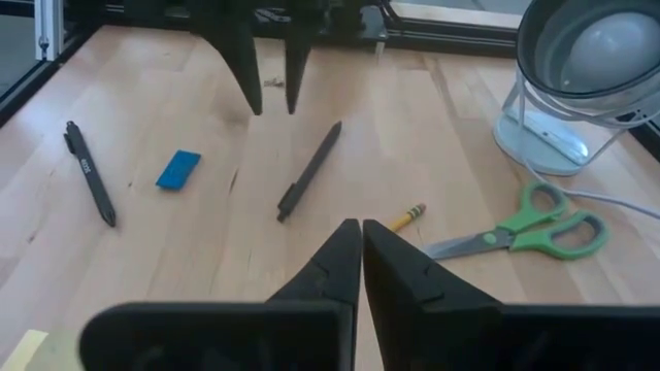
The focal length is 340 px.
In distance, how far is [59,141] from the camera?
0.316m

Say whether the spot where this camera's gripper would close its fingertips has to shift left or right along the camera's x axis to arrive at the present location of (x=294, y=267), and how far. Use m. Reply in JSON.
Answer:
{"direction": "left", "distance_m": 0.037}

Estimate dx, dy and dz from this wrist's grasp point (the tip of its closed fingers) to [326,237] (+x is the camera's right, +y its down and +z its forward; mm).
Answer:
(-13, 26, 165)

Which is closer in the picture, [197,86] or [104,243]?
[104,243]

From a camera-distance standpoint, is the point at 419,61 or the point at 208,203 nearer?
the point at 208,203

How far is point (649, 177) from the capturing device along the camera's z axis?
0.366m

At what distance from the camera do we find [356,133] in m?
0.368

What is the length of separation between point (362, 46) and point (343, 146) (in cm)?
22.6

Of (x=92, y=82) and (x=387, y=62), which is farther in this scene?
(x=387, y=62)

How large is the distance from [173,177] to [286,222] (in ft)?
0.357

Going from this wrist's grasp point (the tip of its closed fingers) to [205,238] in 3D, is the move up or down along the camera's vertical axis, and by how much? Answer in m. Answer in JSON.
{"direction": "down", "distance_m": 0.025}

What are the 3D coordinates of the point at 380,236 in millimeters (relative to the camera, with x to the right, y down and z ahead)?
(13, 14, 88)

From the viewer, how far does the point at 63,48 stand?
16.30 inches

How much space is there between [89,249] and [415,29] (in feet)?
1.672

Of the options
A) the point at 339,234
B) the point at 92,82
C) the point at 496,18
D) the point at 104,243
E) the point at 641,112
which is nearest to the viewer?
the point at 339,234

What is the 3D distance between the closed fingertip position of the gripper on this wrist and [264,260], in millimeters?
162

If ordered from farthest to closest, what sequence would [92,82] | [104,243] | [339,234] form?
[92,82] → [104,243] → [339,234]

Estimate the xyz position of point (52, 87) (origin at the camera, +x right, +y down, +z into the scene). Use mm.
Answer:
(-311, -107, 370)

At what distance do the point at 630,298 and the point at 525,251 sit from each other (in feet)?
0.267

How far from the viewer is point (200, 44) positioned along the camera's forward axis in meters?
0.462

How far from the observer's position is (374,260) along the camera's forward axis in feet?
0.266

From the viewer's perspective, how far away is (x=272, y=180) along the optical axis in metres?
0.309

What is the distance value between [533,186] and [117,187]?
389 millimetres

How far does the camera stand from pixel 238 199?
0.292 metres

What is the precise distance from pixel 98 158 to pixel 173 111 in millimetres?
89

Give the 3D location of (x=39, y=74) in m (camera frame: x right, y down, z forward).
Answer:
(-0.331, -0.123, 0.377)

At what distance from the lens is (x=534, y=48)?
30.2 centimetres
